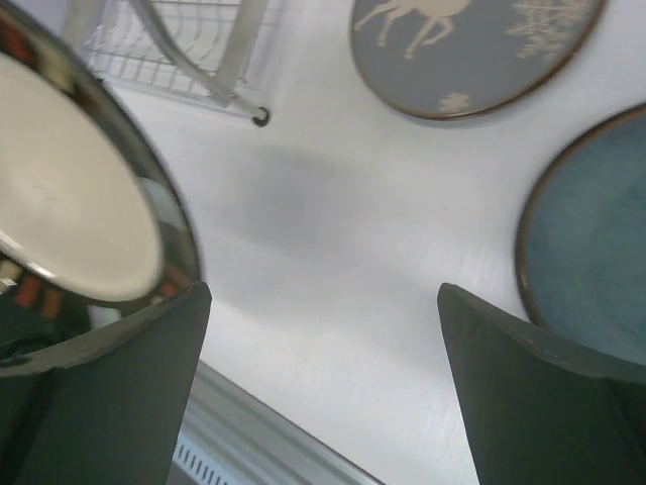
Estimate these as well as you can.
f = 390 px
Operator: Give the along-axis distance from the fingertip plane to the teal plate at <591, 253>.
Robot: Approx. 9.9 centimetres.
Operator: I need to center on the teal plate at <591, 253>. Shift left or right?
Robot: Right.
